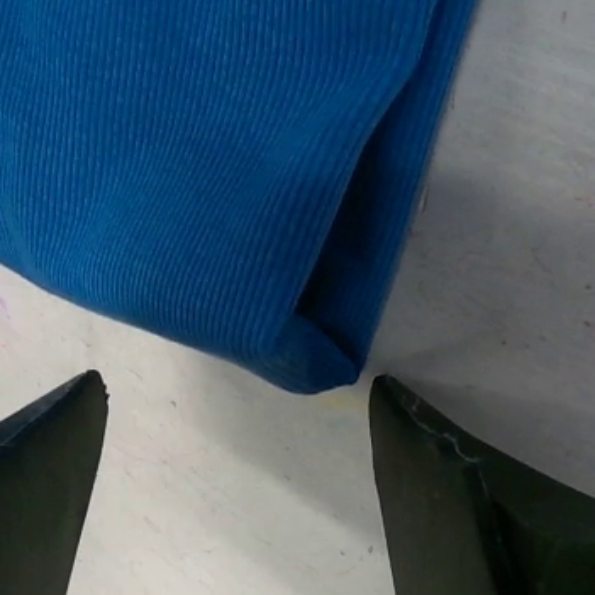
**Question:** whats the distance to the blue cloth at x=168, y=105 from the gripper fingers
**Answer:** About 63 mm

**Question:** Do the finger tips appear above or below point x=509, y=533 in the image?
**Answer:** Above

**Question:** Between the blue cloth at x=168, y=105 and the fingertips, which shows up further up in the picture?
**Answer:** The blue cloth at x=168, y=105

